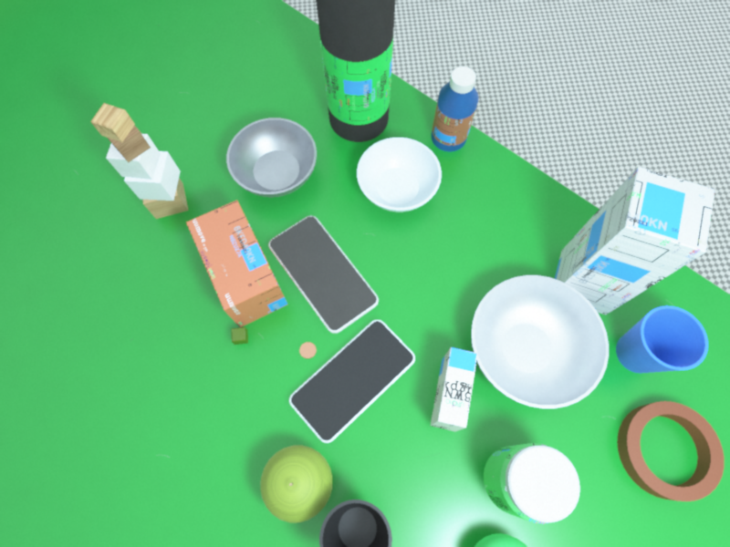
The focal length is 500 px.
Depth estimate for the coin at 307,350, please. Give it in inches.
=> Approximately 24.2 in
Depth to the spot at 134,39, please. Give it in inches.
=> Approximately 31.4 in
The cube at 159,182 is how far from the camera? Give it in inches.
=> Approximately 23.7 in
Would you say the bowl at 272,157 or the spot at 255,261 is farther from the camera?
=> The bowl at 272,157
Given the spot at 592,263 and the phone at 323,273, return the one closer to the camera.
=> The spot at 592,263
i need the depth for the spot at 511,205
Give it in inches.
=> Approximately 27.0 in
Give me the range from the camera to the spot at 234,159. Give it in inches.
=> Approximately 26.9 in
